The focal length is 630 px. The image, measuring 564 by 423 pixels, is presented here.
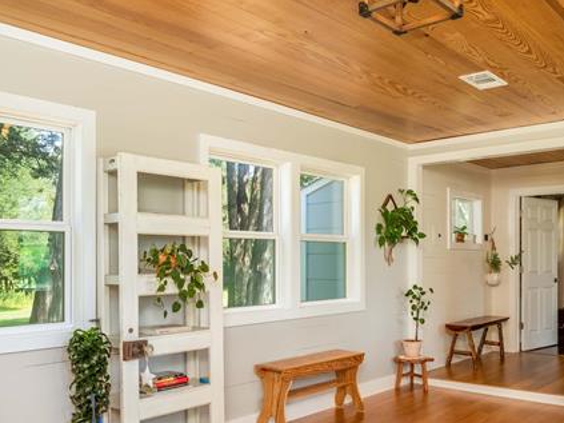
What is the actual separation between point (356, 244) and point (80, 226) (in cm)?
289

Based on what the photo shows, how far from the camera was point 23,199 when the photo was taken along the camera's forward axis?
3.47m

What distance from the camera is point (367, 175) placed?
5.99 metres

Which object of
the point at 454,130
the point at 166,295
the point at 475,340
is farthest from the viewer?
the point at 475,340

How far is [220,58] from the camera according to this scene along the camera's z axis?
389cm

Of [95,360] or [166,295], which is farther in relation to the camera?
[166,295]

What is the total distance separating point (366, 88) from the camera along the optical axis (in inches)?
179

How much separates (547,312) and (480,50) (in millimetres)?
6144

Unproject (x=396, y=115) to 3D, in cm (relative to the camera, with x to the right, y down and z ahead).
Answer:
(96, -79, 536)

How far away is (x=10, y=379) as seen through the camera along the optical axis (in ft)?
10.5

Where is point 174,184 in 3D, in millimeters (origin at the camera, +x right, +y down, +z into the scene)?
(-716, -166, 4156)

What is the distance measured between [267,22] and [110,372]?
2.16 m

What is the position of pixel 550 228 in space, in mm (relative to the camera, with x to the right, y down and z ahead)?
(3795, 269, 8922)

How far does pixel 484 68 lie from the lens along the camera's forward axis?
4.10 m

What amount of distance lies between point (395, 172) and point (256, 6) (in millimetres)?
3607

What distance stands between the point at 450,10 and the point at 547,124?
339 cm

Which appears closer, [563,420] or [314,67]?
[314,67]

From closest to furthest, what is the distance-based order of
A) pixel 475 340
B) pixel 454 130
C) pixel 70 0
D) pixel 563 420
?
1. pixel 70 0
2. pixel 563 420
3. pixel 454 130
4. pixel 475 340

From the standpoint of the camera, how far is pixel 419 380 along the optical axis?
21.0ft

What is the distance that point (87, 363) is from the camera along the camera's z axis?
10.8 feet

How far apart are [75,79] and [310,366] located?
2603mm

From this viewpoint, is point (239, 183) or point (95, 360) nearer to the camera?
point (95, 360)

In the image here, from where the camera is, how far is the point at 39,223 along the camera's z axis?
349 centimetres
